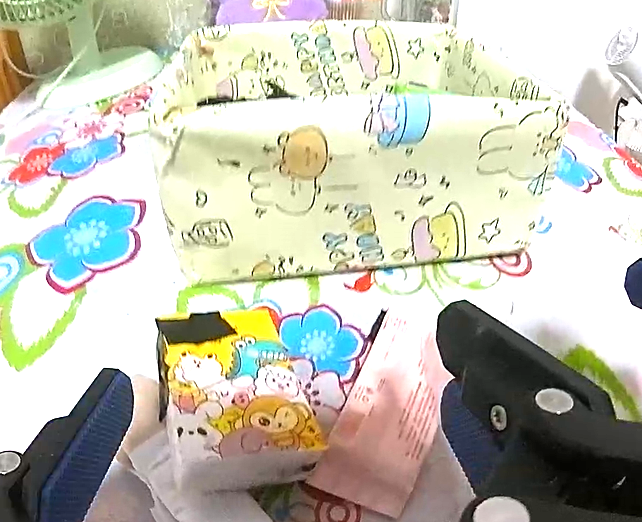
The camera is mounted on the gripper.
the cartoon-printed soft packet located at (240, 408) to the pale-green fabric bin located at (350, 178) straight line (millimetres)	101
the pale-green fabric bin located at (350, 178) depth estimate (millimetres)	179
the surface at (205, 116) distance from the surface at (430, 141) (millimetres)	91
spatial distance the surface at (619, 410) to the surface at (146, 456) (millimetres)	213
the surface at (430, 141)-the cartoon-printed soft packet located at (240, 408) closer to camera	cartoon-printed soft packet located at (240, 408)
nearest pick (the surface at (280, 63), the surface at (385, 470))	surface at (385, 470)
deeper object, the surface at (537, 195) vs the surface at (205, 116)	surface at (537, 195)
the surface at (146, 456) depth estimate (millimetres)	141
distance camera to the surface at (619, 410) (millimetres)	166
